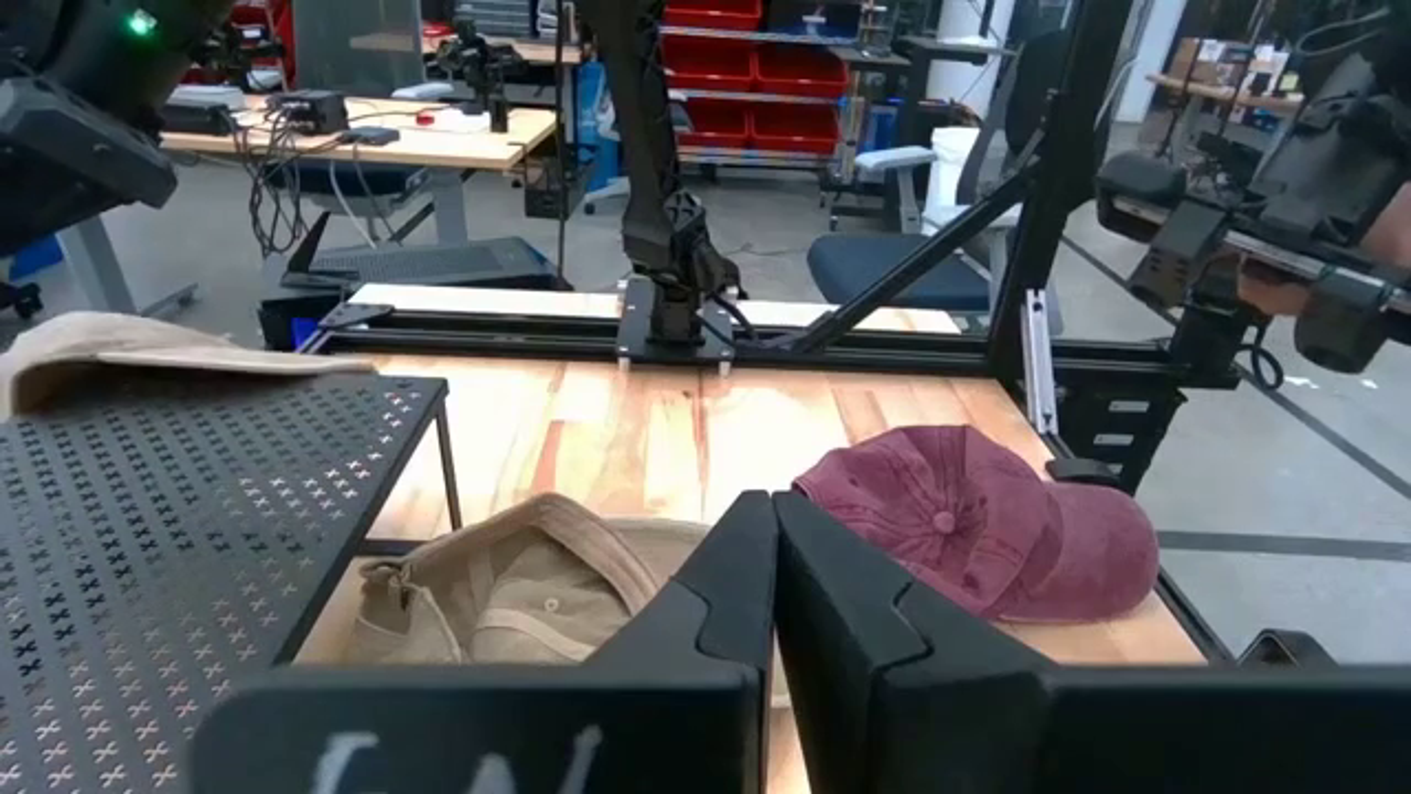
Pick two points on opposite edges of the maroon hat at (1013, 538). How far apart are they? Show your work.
True span ~ 24.4 cm
Opposite edges: (824, 457), (1144, 594)
Apparent span = sqrt((1144 - 824)**2 + (594 - 457)**2) = 348 px
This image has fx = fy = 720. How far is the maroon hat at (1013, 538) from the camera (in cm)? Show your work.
Distance from the camera = focal length * true span / apparent span = 720 * 24.4 / 348 = 50.5 cm
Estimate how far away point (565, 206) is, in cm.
226.9
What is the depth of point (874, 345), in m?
0.837
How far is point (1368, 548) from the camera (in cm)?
205.5
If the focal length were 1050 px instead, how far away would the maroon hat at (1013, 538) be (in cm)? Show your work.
Distance from the camera = focal length * true span / apparent span = 1050 * 24.4 / 348 = 73.6 cm
